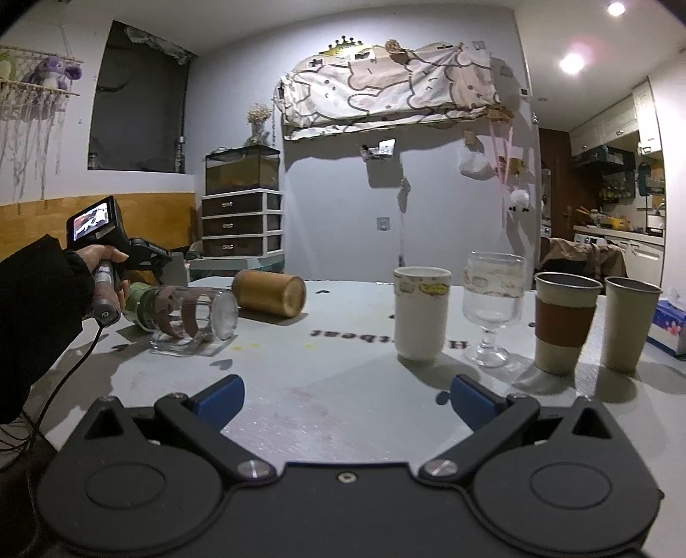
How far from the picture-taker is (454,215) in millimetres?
1237

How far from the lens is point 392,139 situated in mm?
1216

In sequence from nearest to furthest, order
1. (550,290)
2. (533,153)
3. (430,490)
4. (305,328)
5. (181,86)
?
1. (430,490)
2. (550,290)
3. (305,328)
4. (533,153)
5. (181,86)

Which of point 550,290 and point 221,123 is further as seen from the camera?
point 221,123

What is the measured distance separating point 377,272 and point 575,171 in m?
2.90

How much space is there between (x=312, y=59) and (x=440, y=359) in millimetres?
1494

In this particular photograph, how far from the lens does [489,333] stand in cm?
35.1

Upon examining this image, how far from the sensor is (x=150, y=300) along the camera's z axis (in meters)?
0.41

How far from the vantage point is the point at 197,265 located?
1277mm

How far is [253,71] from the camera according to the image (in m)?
1.29

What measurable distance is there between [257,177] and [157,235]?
0.58m

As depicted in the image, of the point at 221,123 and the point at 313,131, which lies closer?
the point at 313,131

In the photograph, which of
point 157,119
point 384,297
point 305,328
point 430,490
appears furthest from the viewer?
point 157,119

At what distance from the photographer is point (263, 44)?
1.24 metres

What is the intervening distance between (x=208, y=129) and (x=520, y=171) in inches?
60.84

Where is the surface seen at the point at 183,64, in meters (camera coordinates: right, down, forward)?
(-0.976, -1.367, 1.300)

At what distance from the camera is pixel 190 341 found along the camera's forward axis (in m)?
0.41

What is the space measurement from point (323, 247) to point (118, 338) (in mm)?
1081

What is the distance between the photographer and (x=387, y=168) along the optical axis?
1262 millimetres

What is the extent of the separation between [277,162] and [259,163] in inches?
5.83

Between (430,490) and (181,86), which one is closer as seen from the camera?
(430,490)

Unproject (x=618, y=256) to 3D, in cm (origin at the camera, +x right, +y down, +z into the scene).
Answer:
(114.8, -18.0, 100.5)

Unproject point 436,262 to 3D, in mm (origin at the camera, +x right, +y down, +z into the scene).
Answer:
(361, -148, 1305)
